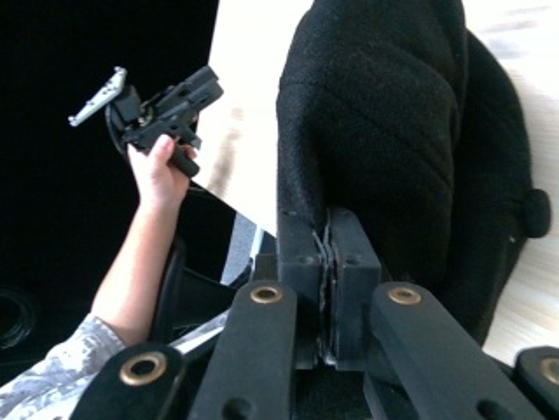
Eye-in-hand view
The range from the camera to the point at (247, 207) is 50.8 centimetres.
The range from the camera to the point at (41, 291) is 133.8 centimetres.
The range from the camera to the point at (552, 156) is 21.1 centimetres.
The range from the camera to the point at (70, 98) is 117.8 centimetres.
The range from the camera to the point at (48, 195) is 124.2 centimetres.
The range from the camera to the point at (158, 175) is 49.0 centimetres.
